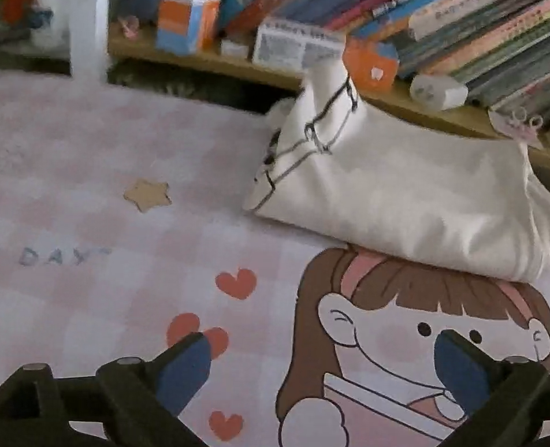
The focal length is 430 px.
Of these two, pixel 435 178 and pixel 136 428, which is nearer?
pixel 136 428

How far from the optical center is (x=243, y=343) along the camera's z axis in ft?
0.742

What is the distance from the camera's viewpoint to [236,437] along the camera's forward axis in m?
0.185

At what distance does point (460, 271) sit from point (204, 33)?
13.48 inches

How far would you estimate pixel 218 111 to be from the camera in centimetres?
41.3

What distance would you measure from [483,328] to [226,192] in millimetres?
208

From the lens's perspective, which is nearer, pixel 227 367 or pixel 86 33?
pixel 227 367

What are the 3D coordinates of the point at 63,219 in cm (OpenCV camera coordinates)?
(-14.7, -0.3, 27.4)

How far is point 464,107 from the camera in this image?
440mm

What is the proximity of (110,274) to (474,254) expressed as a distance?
24.0 cm

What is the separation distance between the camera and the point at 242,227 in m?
0.295

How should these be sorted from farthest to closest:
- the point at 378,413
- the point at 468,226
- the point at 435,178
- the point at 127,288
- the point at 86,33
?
the point at 86,33, the point at 435,178, the point at 468,226, the point at 127,288, the point at 378,413

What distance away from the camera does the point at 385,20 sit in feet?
1.371

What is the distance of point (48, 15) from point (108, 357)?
1.516 feet

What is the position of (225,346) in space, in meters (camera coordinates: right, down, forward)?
(-0.027, 0.065, 0.223)

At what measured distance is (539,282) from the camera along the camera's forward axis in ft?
0.984

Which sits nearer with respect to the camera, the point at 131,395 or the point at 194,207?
the point at 131,395

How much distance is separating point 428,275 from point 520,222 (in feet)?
0.288

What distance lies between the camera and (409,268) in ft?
0.947

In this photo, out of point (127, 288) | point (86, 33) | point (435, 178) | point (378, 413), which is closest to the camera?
point (378, 413)

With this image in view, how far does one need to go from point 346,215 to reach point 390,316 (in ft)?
0.227

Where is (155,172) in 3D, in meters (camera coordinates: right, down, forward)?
(-0.093, -0.040, 0.327)

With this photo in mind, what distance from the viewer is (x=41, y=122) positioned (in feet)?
1.186
